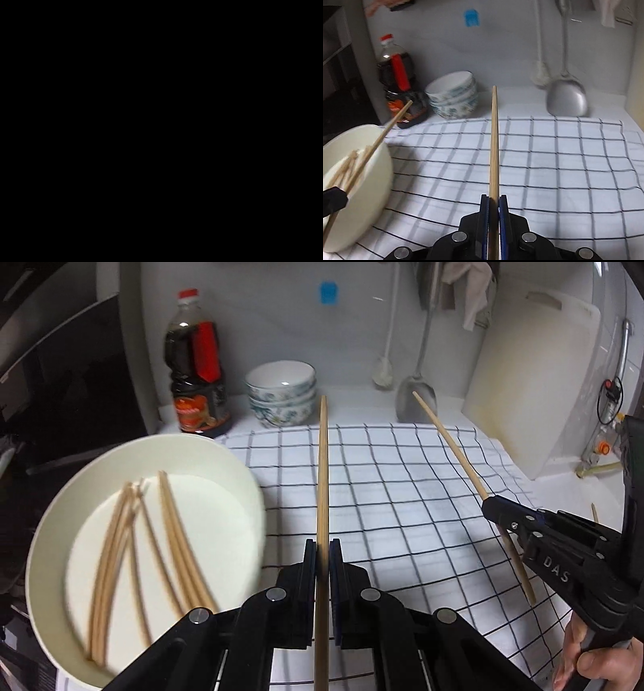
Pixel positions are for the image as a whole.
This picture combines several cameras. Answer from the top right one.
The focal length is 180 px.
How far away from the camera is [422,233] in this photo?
0.670 ft

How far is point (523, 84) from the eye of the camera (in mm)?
458

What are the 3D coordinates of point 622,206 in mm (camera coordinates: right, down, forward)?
(189, 95, 177)

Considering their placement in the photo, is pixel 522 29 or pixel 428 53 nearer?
pixel 522 29

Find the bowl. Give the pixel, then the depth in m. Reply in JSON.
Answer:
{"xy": [379, 189], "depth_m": 0.232}

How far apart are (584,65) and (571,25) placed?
0.108 meters

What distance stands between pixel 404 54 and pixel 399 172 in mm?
287

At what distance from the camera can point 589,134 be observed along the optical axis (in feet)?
0.997

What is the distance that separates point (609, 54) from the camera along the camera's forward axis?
0.350 metres

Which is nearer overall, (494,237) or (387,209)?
(494,237)

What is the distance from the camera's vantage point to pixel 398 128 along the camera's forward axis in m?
0.475

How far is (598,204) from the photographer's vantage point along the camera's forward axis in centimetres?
19.3

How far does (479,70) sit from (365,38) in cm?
37.8

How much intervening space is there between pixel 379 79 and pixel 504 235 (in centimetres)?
48.0

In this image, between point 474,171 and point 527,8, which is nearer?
point 474,171

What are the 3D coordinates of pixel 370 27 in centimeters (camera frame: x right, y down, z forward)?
(-35.4, -34.1, 42.5)

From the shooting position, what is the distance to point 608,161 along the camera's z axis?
0.253 meters

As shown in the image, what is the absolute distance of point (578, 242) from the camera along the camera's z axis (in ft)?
0.521
